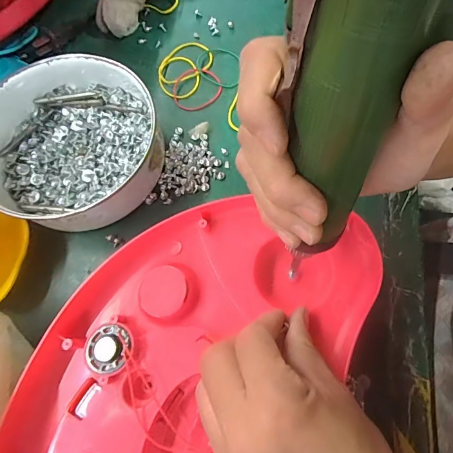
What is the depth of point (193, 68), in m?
0.37
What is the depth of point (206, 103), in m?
0.36
